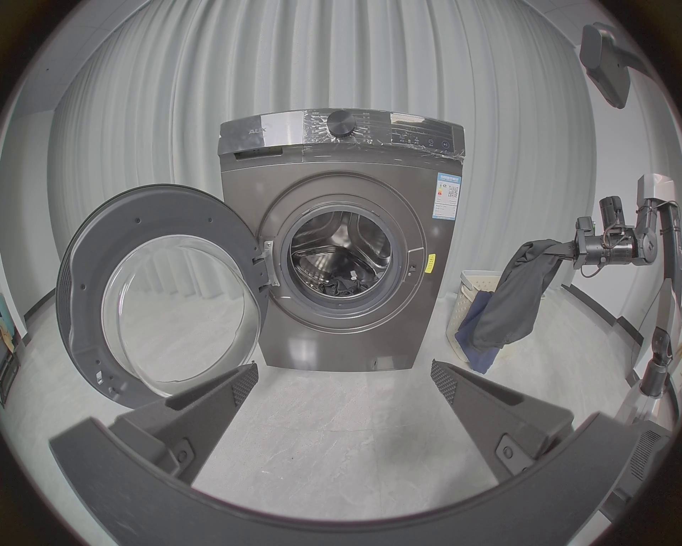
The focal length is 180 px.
I'd like the distance from the camera to the point at (337, 105).
=> 70.0 cm.
What is the direct line distance between the point at (361, 343) and the machine at (341, 249)?
=> 38.3 cm.
If I'm looking through this camera, how far away is the machine at (341, 249)?
=> 77.0 cm.
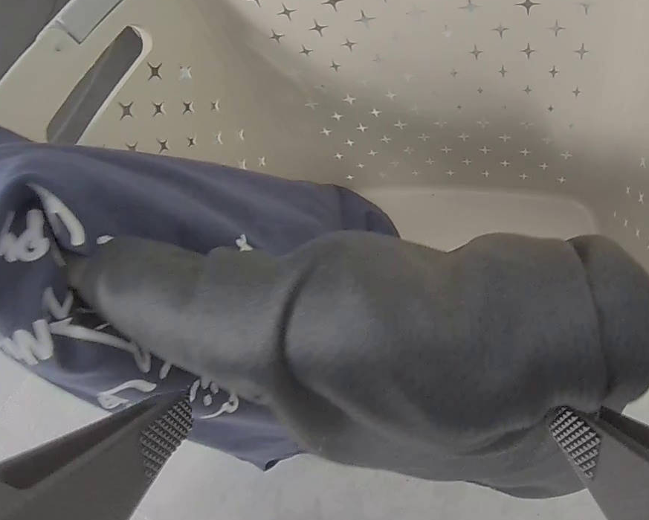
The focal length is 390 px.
I'd like the distance from the camera to the point at (72, 422).
=> 51.0 cm.
What is the direct line distance between the point at (72, 422) and the point at (625, 135)?
=> 74.6 cm.
If I'm looking through this camera, how far away is the point at (625, 135)?
=> 23.5 cm.
